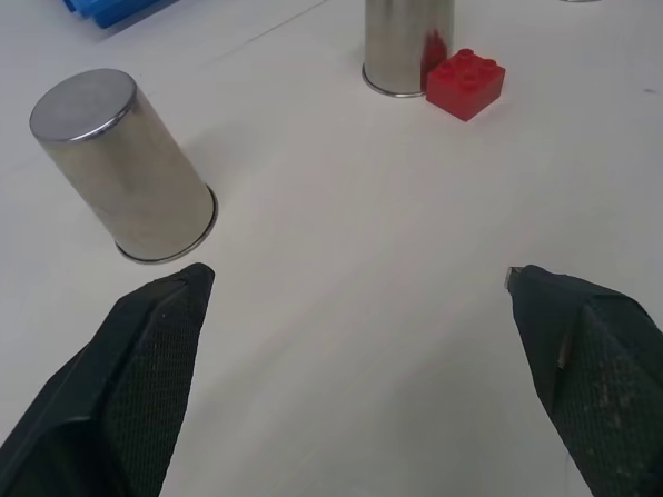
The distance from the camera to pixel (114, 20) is 382 mm.
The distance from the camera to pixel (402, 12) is 234 mm.
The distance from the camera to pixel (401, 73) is 267 mm.
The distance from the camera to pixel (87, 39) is 390 mm.
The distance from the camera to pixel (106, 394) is 58 mm.
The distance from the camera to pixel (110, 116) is 176 mm.
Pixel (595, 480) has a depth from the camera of 71 mm.
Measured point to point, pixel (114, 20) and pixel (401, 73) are 280 mm apart.
